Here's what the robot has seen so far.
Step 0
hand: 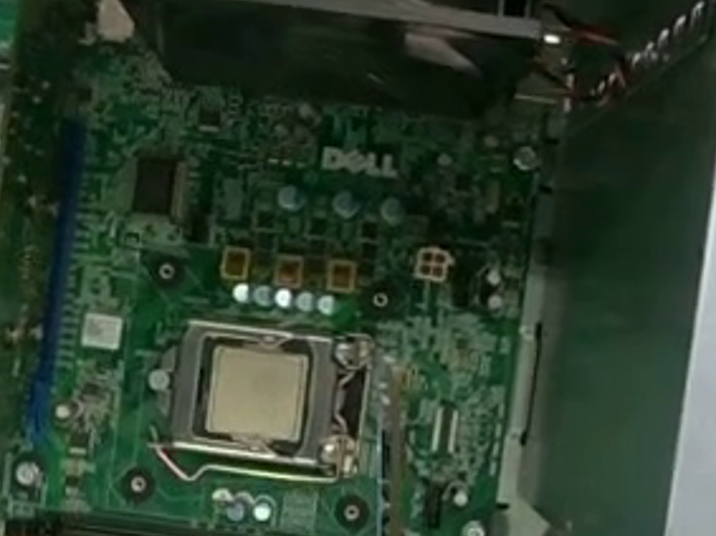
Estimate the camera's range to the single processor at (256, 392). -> 34.2 centimeters
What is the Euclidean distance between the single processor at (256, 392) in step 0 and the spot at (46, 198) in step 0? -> 9.5 centimeters
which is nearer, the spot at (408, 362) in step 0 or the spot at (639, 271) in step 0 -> the spot at (639, 271) in step 0
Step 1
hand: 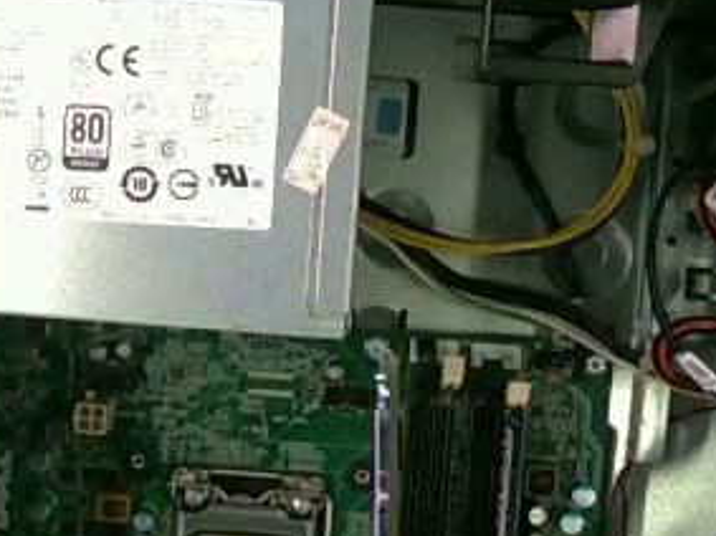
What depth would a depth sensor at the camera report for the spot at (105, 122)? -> 18.7 centimeters
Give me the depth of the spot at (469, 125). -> 34.2 centimeters
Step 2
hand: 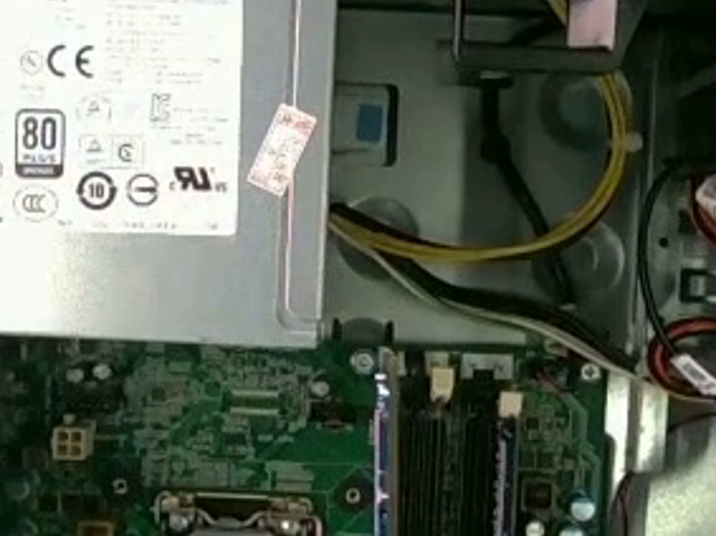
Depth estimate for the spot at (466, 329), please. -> 32.7 centimeters
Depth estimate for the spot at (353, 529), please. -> 32.1 centimeters
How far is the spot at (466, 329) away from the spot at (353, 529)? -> 7.4 centimeters
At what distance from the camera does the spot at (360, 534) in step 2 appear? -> 32.1 centimeters
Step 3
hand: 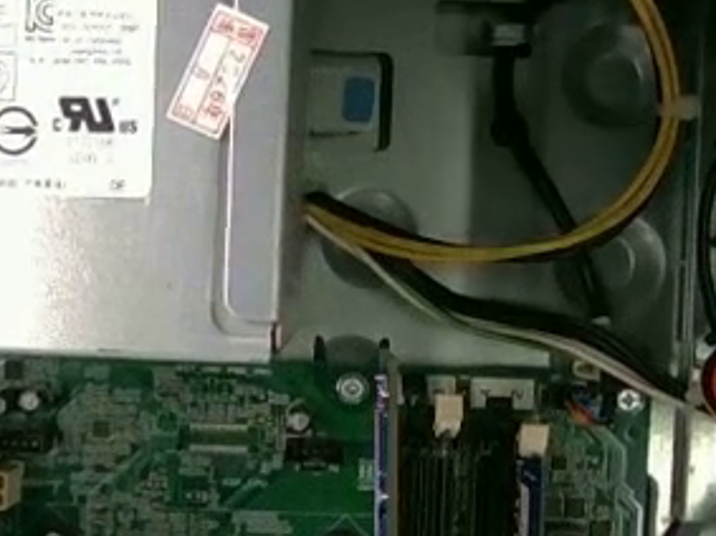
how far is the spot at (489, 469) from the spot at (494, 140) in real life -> 8.8 centimeters
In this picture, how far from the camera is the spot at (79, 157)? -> 12.0 centimeters
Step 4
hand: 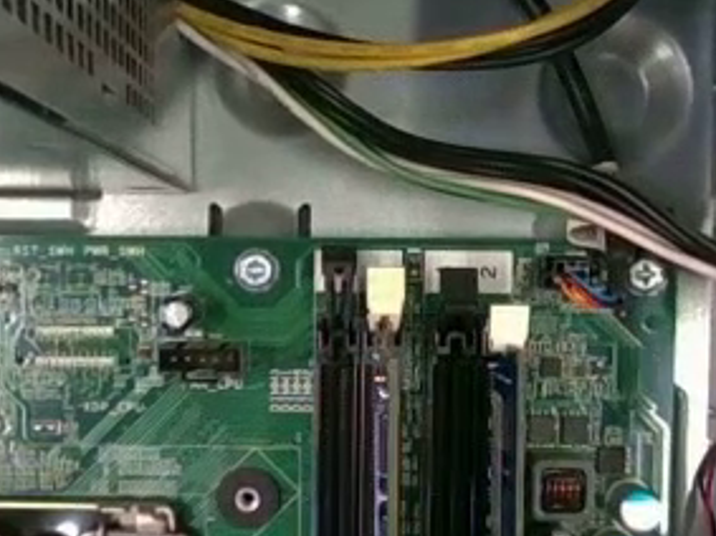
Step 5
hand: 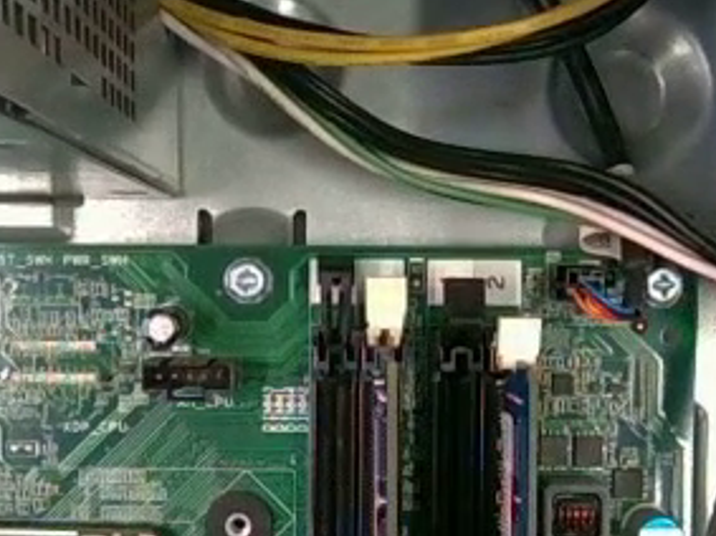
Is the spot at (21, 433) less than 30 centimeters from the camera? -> yes
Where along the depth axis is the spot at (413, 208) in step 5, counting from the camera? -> 18.3 centimeters
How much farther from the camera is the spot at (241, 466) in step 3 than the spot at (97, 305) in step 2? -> 8.3 centimeters
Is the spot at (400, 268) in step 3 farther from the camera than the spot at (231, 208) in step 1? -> yes
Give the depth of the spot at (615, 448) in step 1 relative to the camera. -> 34.3 centimeters
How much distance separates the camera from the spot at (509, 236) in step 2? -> 33.3 centimeters
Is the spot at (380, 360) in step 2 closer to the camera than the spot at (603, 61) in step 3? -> no
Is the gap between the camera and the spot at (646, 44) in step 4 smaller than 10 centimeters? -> no
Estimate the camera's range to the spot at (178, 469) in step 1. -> 33.0 centimeters
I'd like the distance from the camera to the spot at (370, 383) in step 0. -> 34.6 centimeters
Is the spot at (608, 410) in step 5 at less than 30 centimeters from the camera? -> yes
